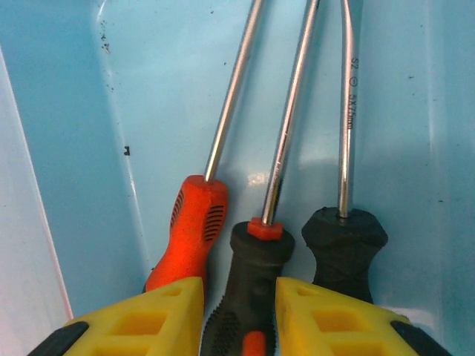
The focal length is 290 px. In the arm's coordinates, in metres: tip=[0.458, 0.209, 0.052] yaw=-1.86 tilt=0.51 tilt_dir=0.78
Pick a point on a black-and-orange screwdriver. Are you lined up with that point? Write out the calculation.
Black-and-orange screwdriver: at (240, 325)
Spot straight below the gripper: (252, 275)
Gap right in the image ≈ -0.004 m
Gap up in the image ≈ -0.019 m
Image right, in the arm's axes = (cos(yaw), sin(yaw)) = (cos(-1.86), sin(-1.86)) = (-0.285, -0.958)
Image up, in the arm's axes = (-sin(yaw), cos(yaw)) = (0.958, -0.285)
Move = gap right × image right + gap up × image up = -0.004 × (-0.285, -0.958) + (-0.019) × (0.958, -0.285) = (-0.017, 0.009) m
Goal = tip + move = (0.458, 0.209) + (-0.017, 0.009) = (0.441, 0.218) m
Length of the move = √((-0.017)² + 0.009²) = 0.019 m
Lined up (within 0.02 m)? 0.019 < 0.02, so yes
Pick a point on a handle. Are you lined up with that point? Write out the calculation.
Handle: at (200, 208)
Spot straight below the gripper: (252, 275)
Gap right in the image ≈ -0.026 m
Gap up in the image ≈ 0.020 m
Image right, in the arm's axes = (cos(yaw), sin(yaw)) = (cos(-1.86), sin(-1.86)) = (-0.285, -0.958)
Image up, in the arm's axes = (-sin(yaw), cos(yaw)) = (0.958, -0.285)
Move = gap right × image right + gap up × image up = -0.026 × (-0.285, -0.958) + 0.020 × (0.958, -0.285) = (0.027, 0.019) m
Goal = tip + move = (0.458, 0.209) + (0.027, 0.019) = (0.485, 0.228) m
Length of the move = √(0.027² + 0.019²) = 0.033 m
Lined up (within 0.02 m)? 0.033 ≥ 0.02, so no
